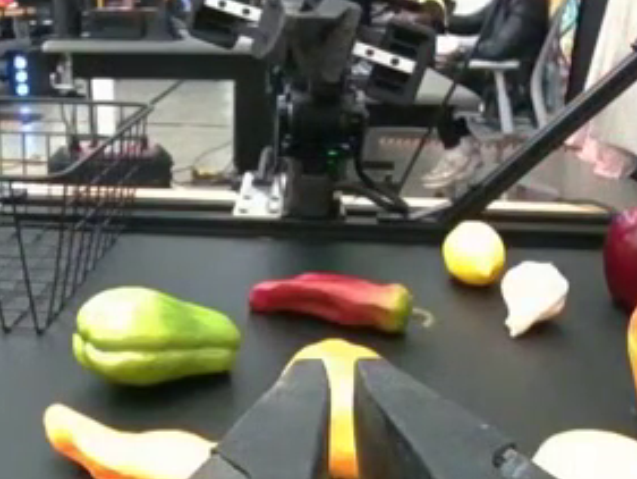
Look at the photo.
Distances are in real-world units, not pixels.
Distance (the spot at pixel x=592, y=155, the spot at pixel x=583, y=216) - 4444 mm
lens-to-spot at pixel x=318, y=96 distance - 695 mm
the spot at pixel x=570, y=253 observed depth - 744 mm
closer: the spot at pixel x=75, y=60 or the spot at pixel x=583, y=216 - The spot at pixel x=583, y=216
